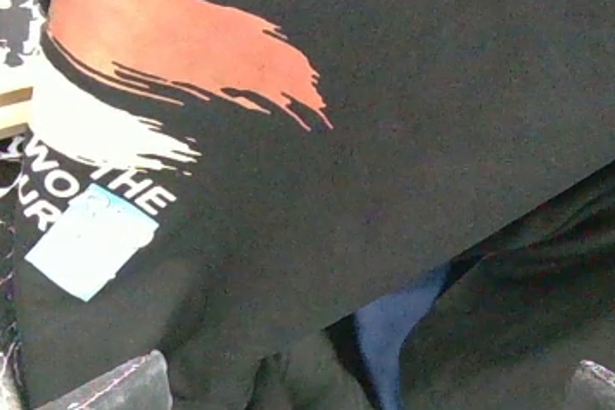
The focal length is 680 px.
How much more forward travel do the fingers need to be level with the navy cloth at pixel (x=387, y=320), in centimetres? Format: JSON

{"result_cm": 14.4}

